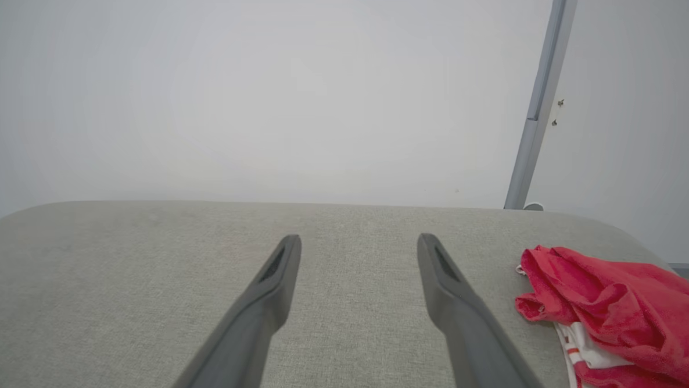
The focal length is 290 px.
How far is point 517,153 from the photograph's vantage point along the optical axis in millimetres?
550

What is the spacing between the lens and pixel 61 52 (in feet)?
1.728

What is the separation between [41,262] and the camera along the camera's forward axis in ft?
1.206

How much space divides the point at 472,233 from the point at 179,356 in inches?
13.16

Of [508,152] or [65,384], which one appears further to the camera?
[508,152]

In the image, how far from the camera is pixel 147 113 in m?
0.571

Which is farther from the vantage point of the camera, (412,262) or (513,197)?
(513,197)

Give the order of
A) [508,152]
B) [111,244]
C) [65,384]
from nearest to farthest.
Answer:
1. [65,384]
2. [111,244]
3. [508,152]

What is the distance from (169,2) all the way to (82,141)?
14.38 inches

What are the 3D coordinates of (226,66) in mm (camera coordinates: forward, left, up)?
(521, 212, 229)

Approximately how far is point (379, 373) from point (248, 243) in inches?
8.60

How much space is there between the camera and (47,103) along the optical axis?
22.69 inches

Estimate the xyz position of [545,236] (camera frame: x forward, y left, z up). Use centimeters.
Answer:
(35.5, -25.5, -5.4)

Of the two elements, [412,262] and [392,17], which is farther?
[392,17]

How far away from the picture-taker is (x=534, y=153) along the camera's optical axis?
1.795ft

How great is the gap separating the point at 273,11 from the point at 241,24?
0.193 feet

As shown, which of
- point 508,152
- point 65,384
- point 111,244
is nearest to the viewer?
point 65,384

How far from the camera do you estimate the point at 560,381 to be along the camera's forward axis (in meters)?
0.199

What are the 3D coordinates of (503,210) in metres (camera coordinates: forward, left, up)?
(0.416, -0.235, -0.025)

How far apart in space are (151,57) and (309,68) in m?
0.290

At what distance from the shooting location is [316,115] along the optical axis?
1.818 ft

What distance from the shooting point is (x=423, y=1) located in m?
0.447

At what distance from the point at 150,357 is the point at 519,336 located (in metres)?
0.304
